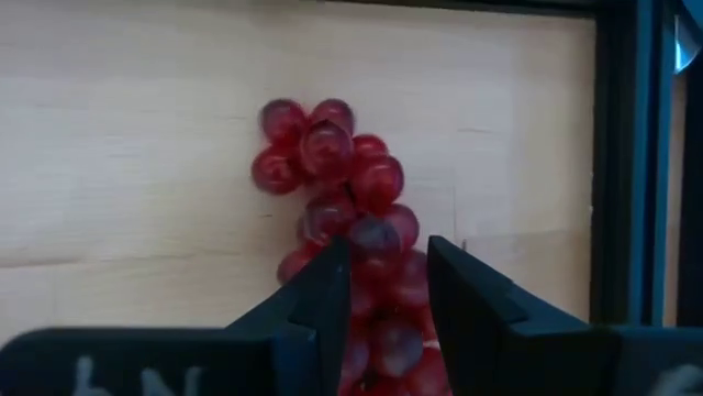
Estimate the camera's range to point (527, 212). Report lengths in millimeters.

The depth is 170 millimeters.

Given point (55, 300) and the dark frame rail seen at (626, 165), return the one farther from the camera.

the dark frame rail seen at (626, 165)

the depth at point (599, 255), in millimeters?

Roughly 173 millimeters.

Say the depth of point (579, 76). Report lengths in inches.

Estimated at 6.8 inches.

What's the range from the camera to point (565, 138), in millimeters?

Around 172 millimeters.

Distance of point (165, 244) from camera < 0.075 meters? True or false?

false

